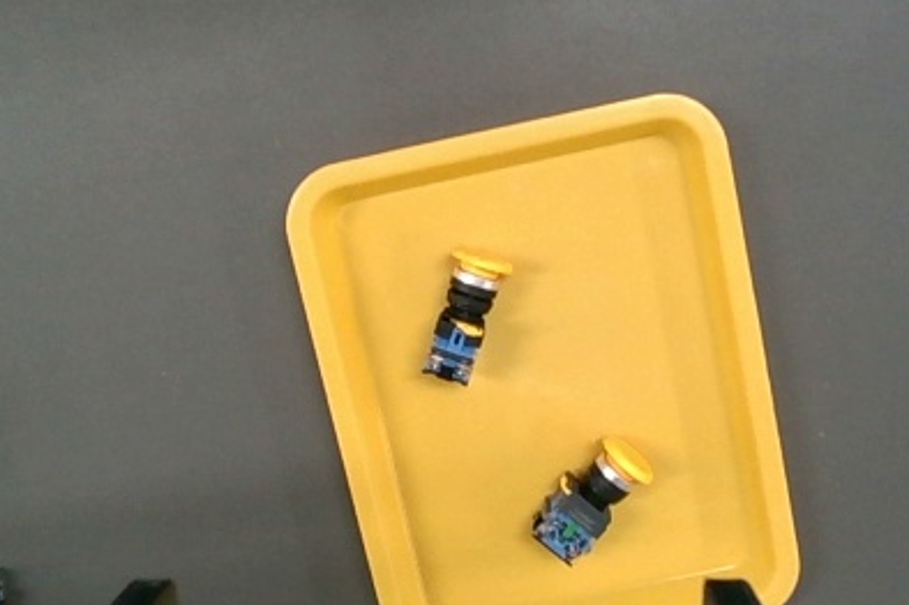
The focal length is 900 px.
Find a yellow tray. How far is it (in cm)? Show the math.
Pixel: (621, 326)
Opposite edges: (336, 434), (761, 345)
Apparent span = sqrt((761 - 336)^2 + (434 - 345)^2) = 434 px
Actual span: about 26.6 cm
Distance = focal length * actual span / apparent span = 900 * 26.6 / 434 = 55.2 cm
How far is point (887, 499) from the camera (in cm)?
58.1
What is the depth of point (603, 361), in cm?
57.1
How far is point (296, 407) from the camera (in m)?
0.584
